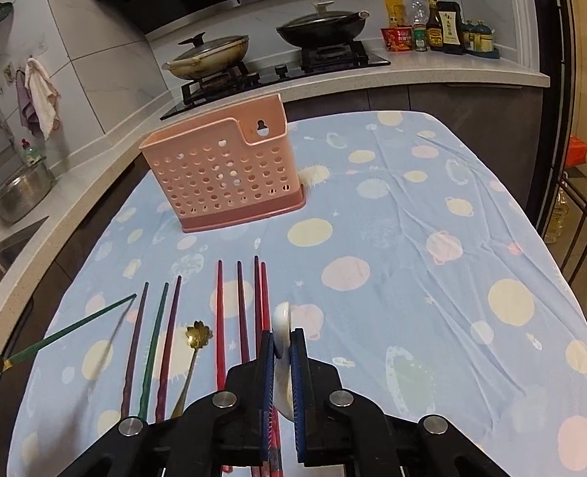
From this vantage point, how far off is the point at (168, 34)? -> 107.6 cm, roughly.
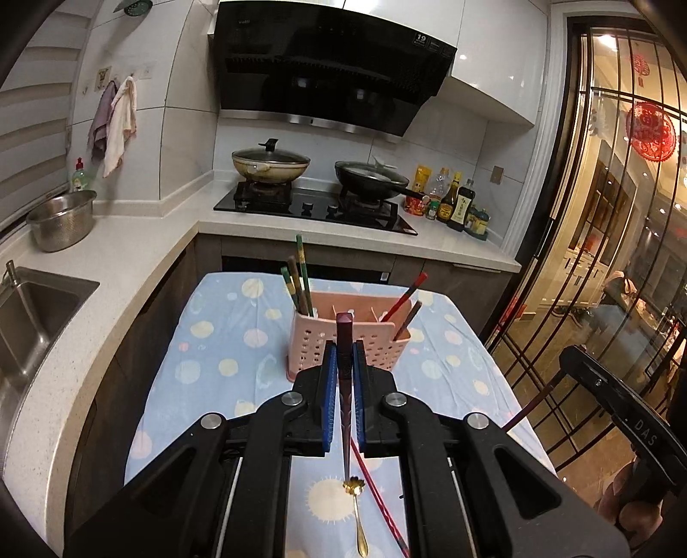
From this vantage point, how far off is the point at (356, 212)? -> 103.4 cm, roughly.
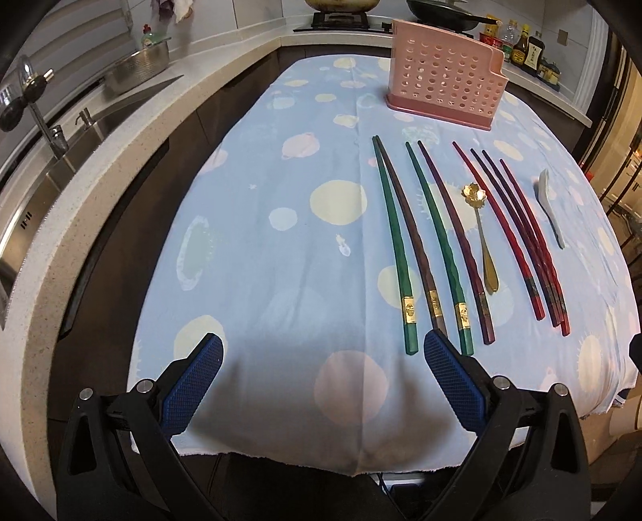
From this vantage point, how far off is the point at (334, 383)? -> 13.9 cm, roughly.
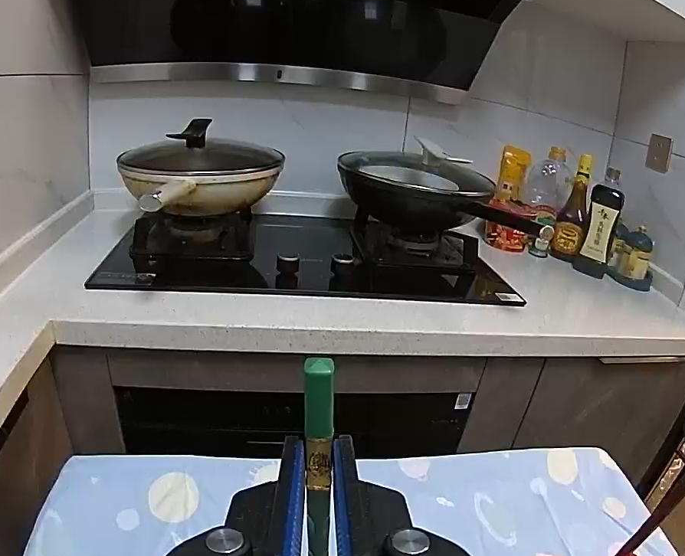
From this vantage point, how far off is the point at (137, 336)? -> 60.7 cm, roughly.
